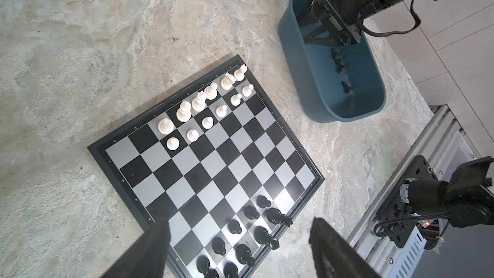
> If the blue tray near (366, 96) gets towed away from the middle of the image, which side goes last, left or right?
left
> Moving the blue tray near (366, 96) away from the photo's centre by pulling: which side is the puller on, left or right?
right
